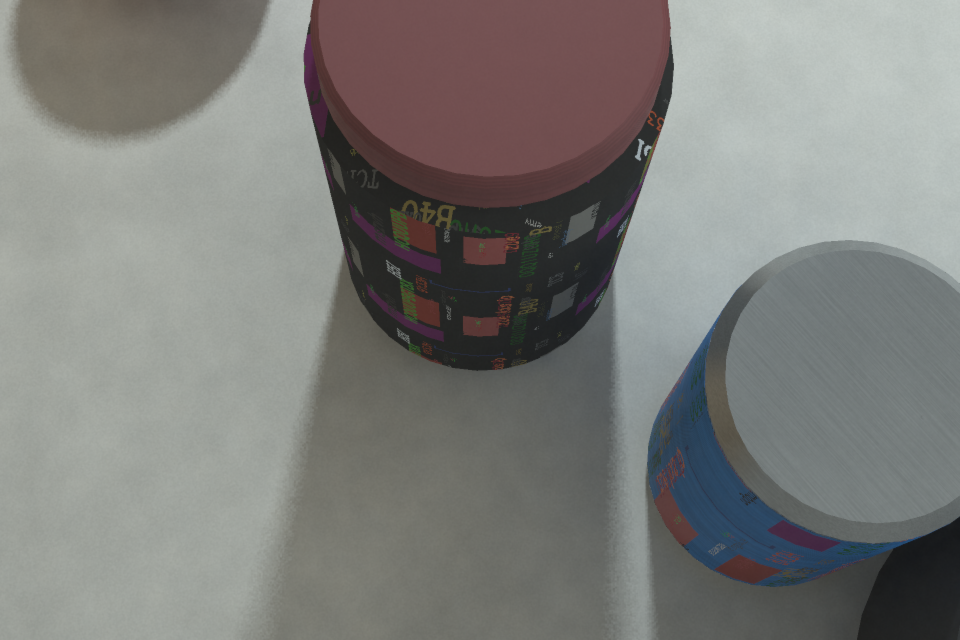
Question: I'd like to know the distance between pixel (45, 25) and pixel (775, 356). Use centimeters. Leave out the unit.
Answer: 28.5

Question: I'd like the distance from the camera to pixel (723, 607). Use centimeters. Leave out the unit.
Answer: 40.4

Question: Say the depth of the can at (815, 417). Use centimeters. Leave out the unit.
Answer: 30.9

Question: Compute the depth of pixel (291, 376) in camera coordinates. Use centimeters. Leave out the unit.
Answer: 42.3

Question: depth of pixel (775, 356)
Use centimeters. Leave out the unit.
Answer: 31.3

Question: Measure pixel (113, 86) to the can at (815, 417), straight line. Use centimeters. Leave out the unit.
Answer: 26.8

